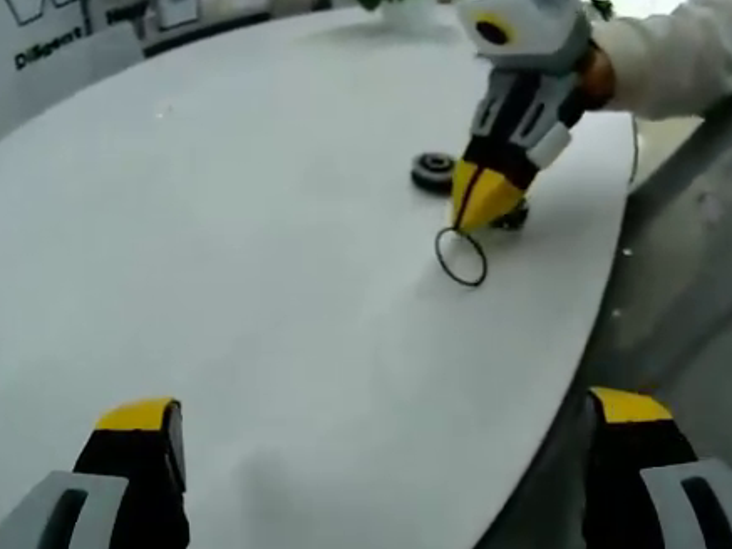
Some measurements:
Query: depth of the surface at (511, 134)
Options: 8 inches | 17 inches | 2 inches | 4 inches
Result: 8 inches
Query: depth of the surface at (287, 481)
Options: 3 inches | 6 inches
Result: 6 inches
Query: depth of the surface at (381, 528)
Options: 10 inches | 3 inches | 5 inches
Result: 5 inches
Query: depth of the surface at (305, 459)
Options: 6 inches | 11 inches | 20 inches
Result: 6 inches
